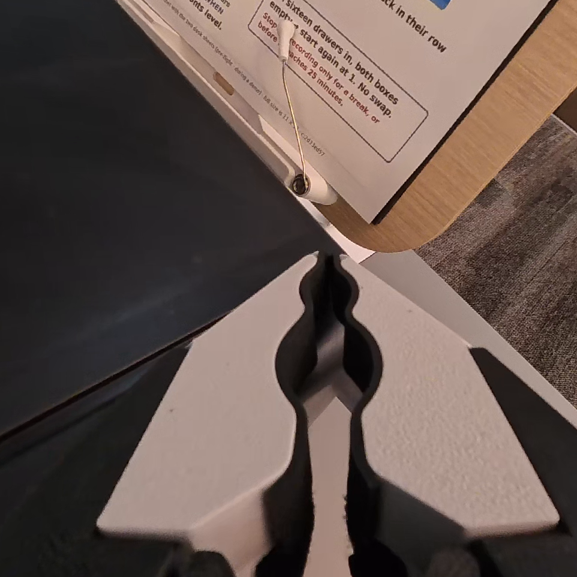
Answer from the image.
Checking pixel (279,92) against pixel (122,427), the farther from the camera turns out to be pixel (279,92).
Of pixel (455,361) and pixel (206,221), nearest the camera position is pixel (455,361).
From where the picture was taken, pixel (34,434) is about 10.9 cm away.
The distance from the camera to pixel (149,9) comes out to 33.3 cm.
The estimated distance from pixel (115,124) to pixel (34,434) is 10.3 cm.
The range from the camera to pixel (115,124) is 16.7 cm.
The straight-line distance between pixel (206,221) and pixel (279,92) is 17.4 cm.
The 3D distance between pixel (122,427) and pixel (149,9) comes to 33.1 cm.
